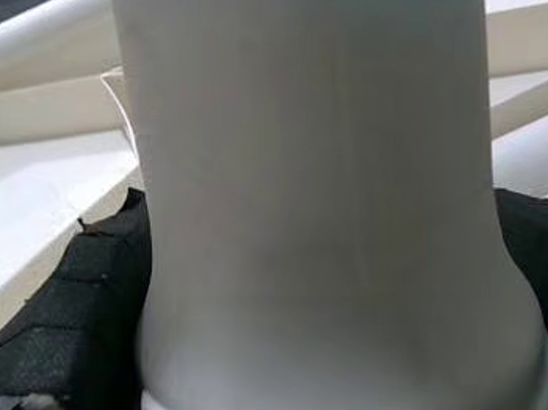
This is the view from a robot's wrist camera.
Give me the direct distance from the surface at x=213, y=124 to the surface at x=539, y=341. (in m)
0.041 m

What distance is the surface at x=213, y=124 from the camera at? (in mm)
57 mm

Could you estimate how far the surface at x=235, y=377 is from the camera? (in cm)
6.3 cm

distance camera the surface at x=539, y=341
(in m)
0.068 m

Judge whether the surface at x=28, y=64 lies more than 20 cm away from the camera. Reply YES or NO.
YES

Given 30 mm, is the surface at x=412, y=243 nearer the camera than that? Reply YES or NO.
NO

